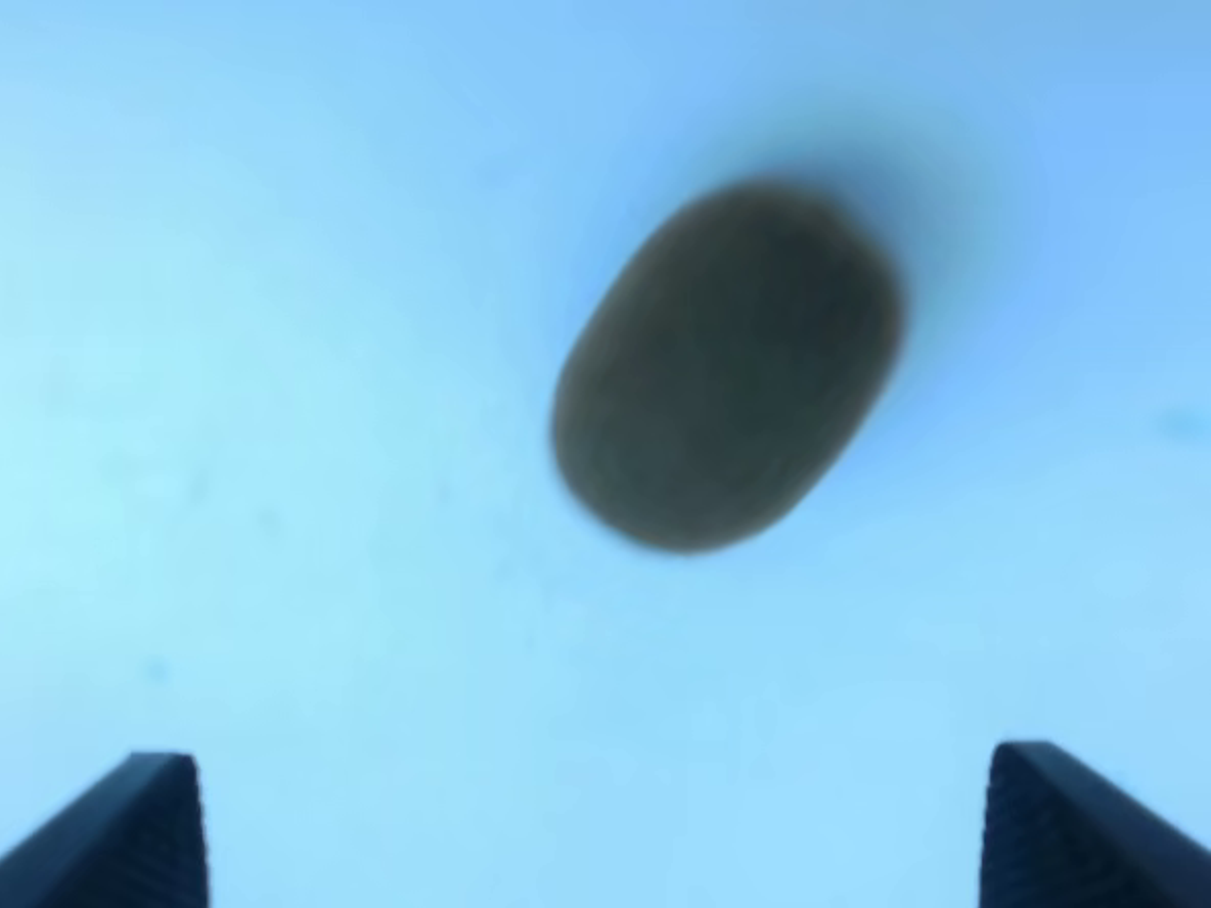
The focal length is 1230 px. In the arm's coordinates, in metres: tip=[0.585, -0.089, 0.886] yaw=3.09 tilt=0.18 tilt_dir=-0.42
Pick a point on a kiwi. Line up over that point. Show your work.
Kiwi: pixel (733, 365)
Going straight down, the gripper lands at: (679, 469)
Error right in the image ~ 0.009 m
Error up in the image ~ 0.020 m
Image right, in the arm's axes = (cos(yaw), sin(yaw)) = (cos(3.09), sin(3.09)) = (-0.999, 0.052)
Image up, in the arm's axes = (-sin(yaw), cos(yaw)) = (-0.052, -0.999)
Move = error right * image right + error up * image up = 0.009 * (-0.999, 0.052) + 0.020 * (-0.052, -0.999) = (-0.010, -0.020) m
Target = tip + move = (0.585, -0.089) + (-0.010, -0.020) = (0.575, -0.109) m
Distance to move = sqrt((-0.010)**2 + (-0.020)**2) = 0.022 m
Lined up before moving (within 0.02 m)? 0.022 >= 0.02, so no
